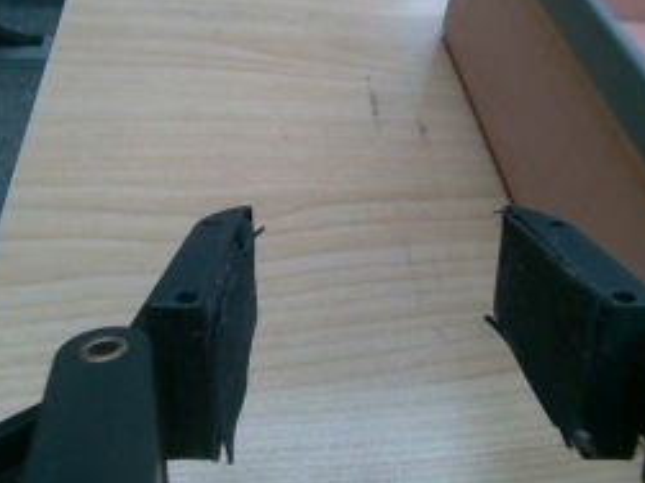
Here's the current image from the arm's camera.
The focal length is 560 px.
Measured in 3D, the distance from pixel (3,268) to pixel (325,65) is seventeen centimetres.
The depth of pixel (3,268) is nineteen centimetres.
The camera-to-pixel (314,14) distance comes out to thirty centimetres.
